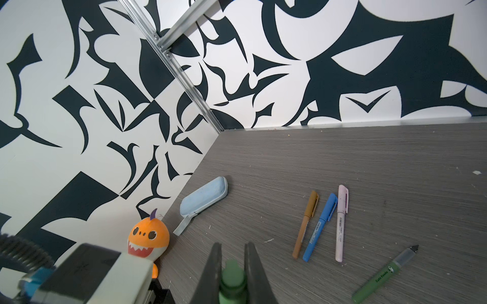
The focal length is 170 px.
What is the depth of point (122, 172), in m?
0.606
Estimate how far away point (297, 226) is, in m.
0.367
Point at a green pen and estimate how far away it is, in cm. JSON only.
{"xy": [393, 267], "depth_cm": 25.1}
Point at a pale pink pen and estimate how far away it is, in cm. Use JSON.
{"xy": [342, 207], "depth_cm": 33.3}
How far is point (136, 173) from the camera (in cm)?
63.9
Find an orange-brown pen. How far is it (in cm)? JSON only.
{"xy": [313, 197], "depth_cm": 37.5}
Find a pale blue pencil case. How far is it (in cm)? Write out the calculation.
Position in the image: (213, 191)
Opposite edges: (189, 194), (203, 210)
Size in pixels = √((203 − 189)² + (210 − 194)²) = 21 px
True size ≈ 7.1 cm
Distance = focal length × true size / size in pixels = 170 × 7.1 / 21 = 57.5 cm
